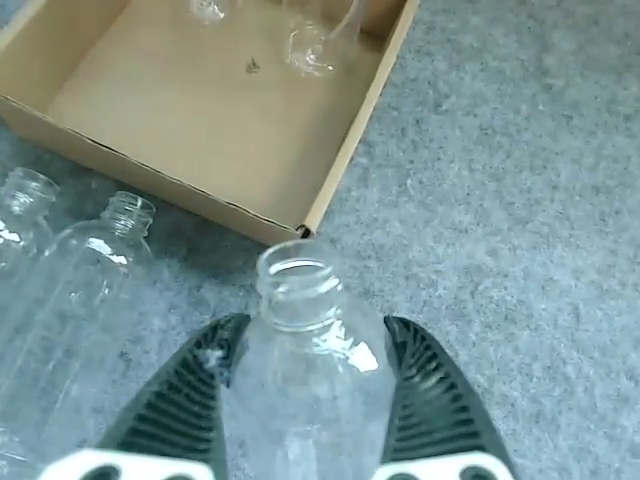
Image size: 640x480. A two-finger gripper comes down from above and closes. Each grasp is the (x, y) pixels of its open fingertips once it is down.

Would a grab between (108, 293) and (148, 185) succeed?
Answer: No

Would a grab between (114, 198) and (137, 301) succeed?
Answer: No

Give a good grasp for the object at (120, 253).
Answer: [[66, 239], [183, 257]]

